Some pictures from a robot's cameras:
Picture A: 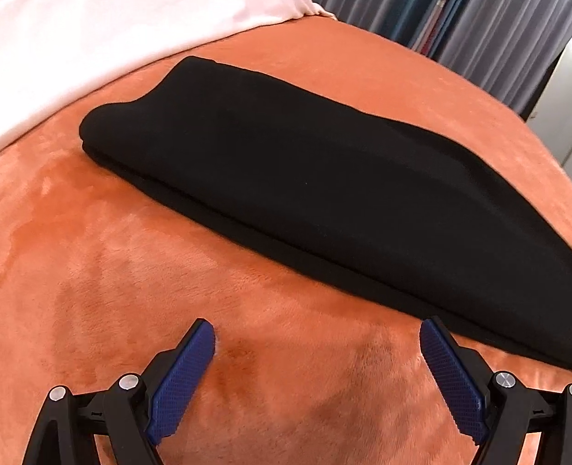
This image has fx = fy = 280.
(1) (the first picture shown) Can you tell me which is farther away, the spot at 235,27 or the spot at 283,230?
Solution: The spot at 235,27, I'd say.
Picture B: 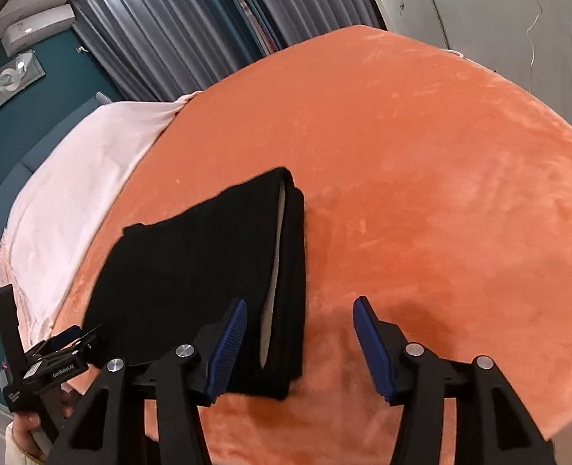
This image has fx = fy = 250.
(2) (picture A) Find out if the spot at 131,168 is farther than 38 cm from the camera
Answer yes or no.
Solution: no
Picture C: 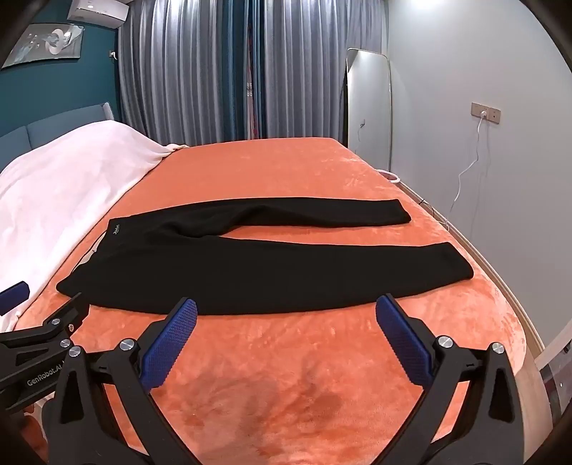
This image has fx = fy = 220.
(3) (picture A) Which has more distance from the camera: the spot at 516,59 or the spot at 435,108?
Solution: The spot at 516,59, by depth.
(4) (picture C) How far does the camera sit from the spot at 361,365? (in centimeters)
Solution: 23.2 cm, roughly.
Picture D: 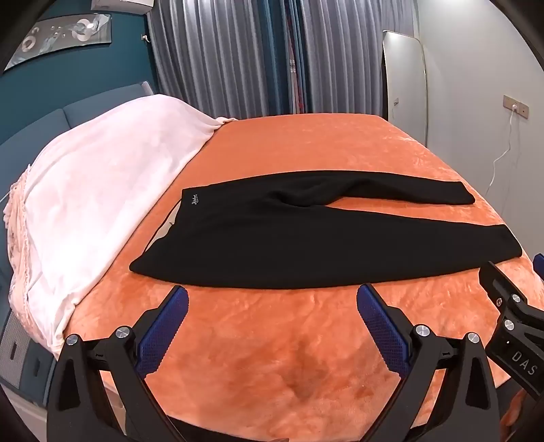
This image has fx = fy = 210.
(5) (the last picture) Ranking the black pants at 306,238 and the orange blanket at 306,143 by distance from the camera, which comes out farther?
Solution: The farther one is the orange blanket.
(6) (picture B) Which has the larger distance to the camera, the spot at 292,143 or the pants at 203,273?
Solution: The spot at 292,143, it's more distant.
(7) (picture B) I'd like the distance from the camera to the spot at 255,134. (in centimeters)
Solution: About 48.1 cm from the camera.
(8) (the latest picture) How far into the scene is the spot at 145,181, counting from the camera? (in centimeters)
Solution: It's roughly 66.3 cm from the lens.
